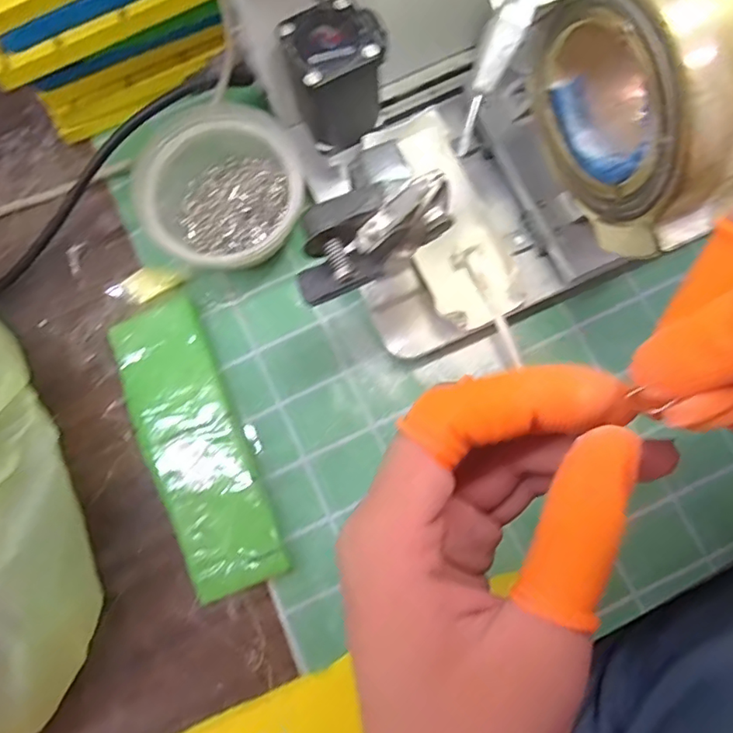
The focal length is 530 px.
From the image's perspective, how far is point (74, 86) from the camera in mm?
347

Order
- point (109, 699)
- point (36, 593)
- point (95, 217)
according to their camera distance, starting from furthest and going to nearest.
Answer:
1. point (95, 217)
2. point (109, 699)
3. point (36, 593)

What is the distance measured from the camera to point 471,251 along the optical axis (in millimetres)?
313

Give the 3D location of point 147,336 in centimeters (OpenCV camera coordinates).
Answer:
(-13.9, -1.9, 33.7)

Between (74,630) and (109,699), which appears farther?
(109,699)

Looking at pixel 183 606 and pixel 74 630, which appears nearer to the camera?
pixel 74 630

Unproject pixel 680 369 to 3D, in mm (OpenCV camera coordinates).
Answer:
(80, 1, 135)

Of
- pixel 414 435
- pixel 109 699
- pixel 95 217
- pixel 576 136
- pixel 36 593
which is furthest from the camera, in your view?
pixel 95 217

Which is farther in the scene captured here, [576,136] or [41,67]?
[41,67]

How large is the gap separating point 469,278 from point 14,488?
0.890ft

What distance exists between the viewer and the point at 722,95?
163 millimetres

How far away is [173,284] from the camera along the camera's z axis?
13.72 inches

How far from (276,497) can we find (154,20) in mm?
293

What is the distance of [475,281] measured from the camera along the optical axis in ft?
1.045

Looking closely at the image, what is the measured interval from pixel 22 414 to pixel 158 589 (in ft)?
0.420

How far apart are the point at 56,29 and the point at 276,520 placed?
310 millimetres

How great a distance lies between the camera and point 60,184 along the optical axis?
0.373 meters

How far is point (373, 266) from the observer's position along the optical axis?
0.240 meters

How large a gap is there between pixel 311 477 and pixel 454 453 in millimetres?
191

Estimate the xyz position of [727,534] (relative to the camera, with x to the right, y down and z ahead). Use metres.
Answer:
(0.208, 0.097, 0.304)

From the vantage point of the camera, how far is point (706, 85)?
0.530 ft

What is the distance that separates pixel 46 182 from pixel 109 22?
0.123m

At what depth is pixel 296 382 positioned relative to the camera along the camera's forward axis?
1.113 ft
